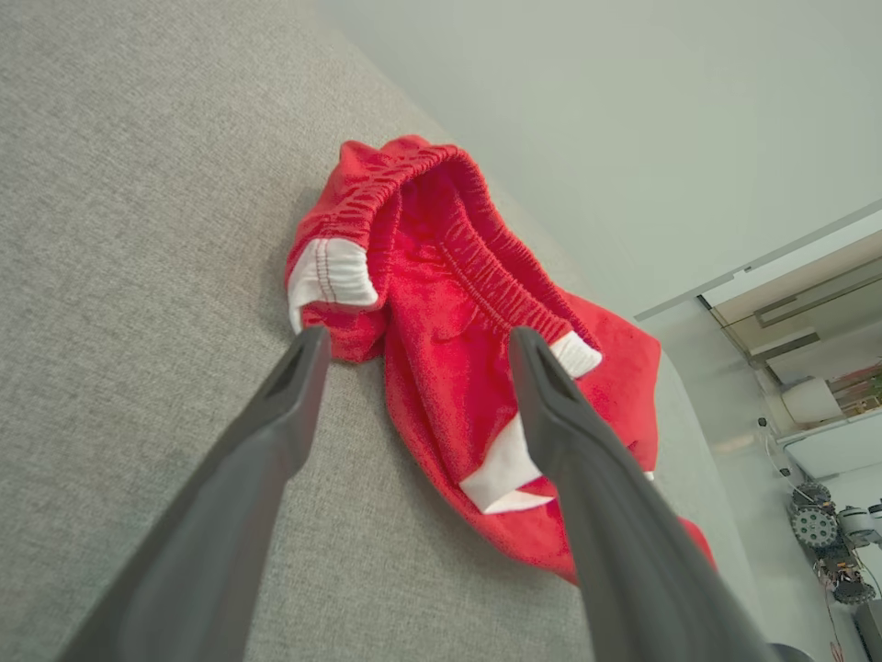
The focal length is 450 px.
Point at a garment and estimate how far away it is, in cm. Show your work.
Location: (414, 274)
Edges: (396, 426), (545, 275)
Apparent size = sqrt((545 - 396)**2 + (426 - 275)**2) = 212 px
Actual size ~ 8.8 cm
Distance = focal length * actual size / apparent size = 450 * 8.8 / 212 = 18.7 cm
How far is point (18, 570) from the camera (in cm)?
10.5
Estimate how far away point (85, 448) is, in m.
0.120
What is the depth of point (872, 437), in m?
2.582
